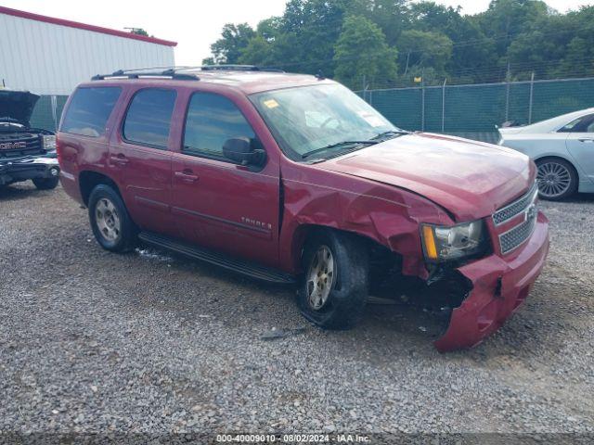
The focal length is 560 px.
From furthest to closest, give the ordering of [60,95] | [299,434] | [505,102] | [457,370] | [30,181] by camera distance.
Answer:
[60,95] > [505,102] > [30,181] > [457,370] > [299,434]

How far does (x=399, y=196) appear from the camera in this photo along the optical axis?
3.58 metres

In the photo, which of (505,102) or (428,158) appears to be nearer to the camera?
(428,158)

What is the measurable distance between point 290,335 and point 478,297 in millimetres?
1380

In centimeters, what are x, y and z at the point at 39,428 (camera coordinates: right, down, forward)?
(-143, 114, 311)

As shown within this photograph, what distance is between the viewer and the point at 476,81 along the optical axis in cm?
3059

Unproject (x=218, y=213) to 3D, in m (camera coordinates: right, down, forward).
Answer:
(-0.67, -0.07, 4.76)

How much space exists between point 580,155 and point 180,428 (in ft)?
23.6

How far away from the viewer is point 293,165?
165 inches

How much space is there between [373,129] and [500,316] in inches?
83.7

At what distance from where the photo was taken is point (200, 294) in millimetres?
4957

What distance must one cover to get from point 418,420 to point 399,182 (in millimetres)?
1481

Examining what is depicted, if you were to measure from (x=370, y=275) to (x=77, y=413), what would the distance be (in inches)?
86.2

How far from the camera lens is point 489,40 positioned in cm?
5322

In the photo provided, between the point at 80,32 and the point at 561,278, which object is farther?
the point at 80,32

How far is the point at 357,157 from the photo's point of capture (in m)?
4.25

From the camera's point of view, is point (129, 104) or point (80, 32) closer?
point (129, 104)

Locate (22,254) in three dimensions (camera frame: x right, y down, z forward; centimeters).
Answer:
(-311, 36, 636)

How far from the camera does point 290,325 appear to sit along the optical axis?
4281mm

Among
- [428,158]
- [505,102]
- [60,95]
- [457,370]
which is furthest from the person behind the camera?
[60,95]

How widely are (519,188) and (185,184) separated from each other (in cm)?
276

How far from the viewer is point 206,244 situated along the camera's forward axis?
5098 mm

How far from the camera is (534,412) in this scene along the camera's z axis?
3123mm
